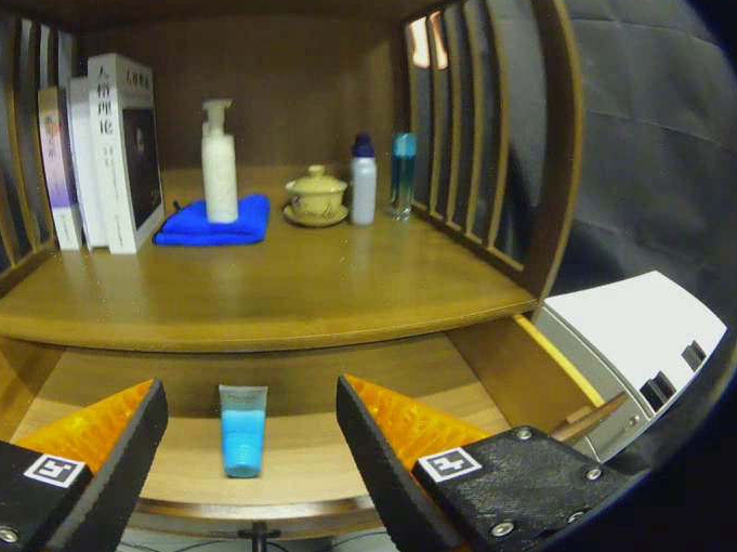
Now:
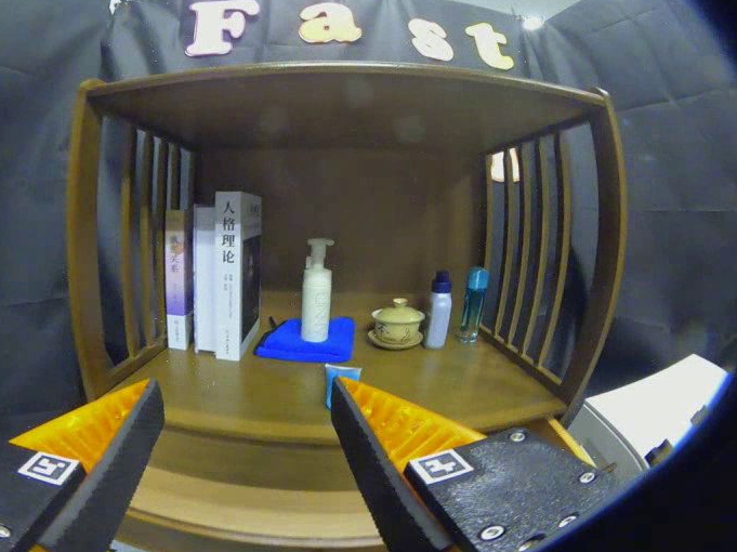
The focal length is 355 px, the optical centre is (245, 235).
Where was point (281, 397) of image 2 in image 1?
[193, 294]
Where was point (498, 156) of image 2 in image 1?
[419, 23]
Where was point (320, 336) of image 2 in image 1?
[228, 215]
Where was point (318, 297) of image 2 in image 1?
[220, 168]
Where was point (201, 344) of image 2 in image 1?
[94, 239]
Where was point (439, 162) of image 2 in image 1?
[353, 30]
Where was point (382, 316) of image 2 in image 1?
[297, 187]
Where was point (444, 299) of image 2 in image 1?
[367, 165]
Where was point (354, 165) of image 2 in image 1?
[254, 31]
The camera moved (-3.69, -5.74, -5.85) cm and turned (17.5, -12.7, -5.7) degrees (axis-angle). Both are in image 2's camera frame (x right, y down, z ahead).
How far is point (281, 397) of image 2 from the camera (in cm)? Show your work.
Same point in image 1: (193, 294)
Lens distortion: too large to triangulate
Depth ≈ 36.3 cm
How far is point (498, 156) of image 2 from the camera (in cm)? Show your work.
Same point in image 1: (419, 23)
Lens distortion: too large to triangulate
Depth ≈ 47.5 cm
